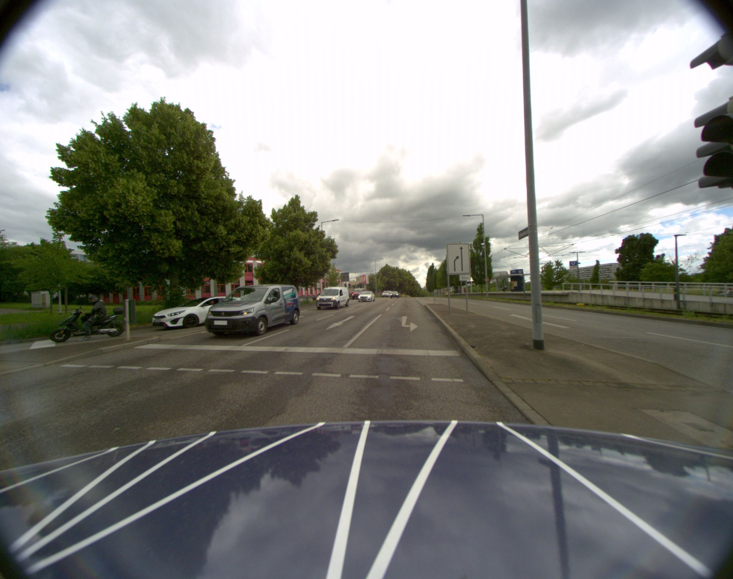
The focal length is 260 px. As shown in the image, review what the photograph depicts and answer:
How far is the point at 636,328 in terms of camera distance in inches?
376

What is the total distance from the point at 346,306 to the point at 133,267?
14.8m

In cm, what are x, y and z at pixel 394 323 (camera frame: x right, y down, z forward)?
(129, 145, 1228)

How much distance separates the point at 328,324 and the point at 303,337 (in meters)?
3.16

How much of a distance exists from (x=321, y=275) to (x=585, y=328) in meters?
27.3

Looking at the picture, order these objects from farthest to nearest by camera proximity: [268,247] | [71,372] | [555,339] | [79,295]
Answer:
[79,295] → [268,247] → [555,339] → [71,372]

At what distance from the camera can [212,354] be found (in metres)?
6.86

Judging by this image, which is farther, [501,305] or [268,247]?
[268,247]

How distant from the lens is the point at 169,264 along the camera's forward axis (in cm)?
1547

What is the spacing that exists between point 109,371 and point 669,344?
14.0m

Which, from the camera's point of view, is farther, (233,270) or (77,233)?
(233,270)

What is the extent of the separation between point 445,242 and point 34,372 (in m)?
14.2

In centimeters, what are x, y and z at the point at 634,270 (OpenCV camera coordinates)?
(4702, -381, 4547)

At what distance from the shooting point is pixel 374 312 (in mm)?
17820

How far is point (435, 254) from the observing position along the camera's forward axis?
13492 millimetres

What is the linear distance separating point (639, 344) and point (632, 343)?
0.27 m

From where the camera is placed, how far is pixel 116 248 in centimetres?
1267

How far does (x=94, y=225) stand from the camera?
502 inches

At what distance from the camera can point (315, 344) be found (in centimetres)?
782

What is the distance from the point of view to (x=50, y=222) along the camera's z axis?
11.9m

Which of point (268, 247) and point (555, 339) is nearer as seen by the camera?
point (555, 339)

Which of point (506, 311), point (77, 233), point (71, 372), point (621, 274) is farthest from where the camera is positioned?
point (621, 274)

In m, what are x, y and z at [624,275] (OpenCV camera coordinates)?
(46.37, -3.03, 46.50)
